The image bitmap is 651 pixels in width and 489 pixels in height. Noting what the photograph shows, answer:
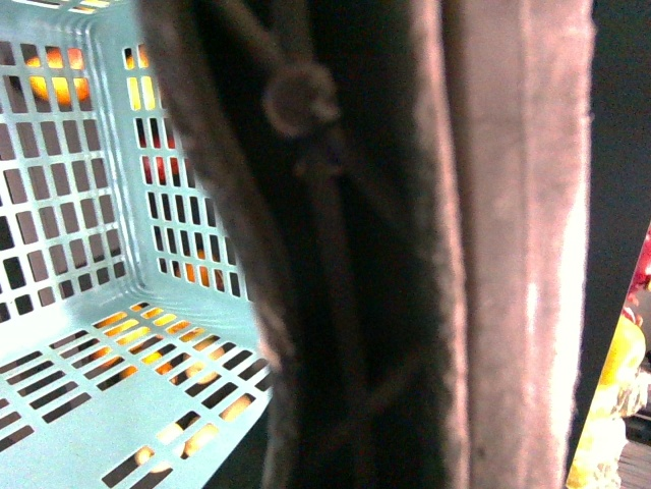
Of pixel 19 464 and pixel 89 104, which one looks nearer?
pixel 19 464

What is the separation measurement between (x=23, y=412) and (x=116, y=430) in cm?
5.9

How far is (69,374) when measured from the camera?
0.255 m

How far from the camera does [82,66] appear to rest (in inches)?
10.47

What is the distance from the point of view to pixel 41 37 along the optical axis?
0.246 m

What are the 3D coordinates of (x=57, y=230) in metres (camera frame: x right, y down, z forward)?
(-0.183, -0.013, 0.275)

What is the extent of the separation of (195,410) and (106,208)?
6.58 inches

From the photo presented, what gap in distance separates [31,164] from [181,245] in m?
0.106

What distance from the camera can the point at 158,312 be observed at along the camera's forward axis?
12.28 inches

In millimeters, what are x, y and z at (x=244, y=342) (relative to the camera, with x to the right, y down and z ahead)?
(-56, 65, 285)

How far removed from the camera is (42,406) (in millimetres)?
231

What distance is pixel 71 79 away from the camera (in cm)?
26.2

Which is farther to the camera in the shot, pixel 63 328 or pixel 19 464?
pixel 63 328

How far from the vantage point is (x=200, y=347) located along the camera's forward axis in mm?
282

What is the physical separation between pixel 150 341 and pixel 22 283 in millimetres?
92

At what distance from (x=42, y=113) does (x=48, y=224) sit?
0.233 ft

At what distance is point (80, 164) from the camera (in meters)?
0.281

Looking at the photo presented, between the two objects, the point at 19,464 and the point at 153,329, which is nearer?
the point at 19,464

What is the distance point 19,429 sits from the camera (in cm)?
21.8

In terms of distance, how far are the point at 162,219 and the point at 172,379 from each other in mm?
118

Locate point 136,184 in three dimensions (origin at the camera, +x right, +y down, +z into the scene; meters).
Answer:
(-0.142, -0.049, 0.304)
